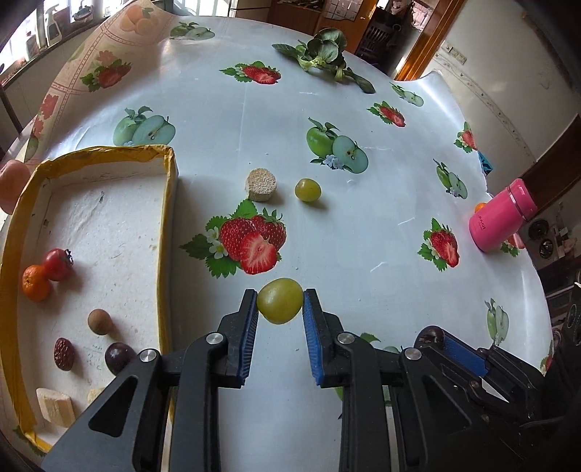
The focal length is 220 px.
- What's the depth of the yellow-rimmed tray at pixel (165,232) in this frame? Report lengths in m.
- About 0.148m.
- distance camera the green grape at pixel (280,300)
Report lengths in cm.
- Looks like 10.8cm.
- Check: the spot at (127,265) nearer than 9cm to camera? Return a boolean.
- False
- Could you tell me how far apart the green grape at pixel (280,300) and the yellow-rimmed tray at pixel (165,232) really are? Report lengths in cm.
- Roughly 9.9cm in a straight line.
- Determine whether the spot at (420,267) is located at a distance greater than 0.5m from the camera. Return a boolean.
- False
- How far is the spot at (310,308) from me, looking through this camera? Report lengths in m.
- It's about 0.100m away.
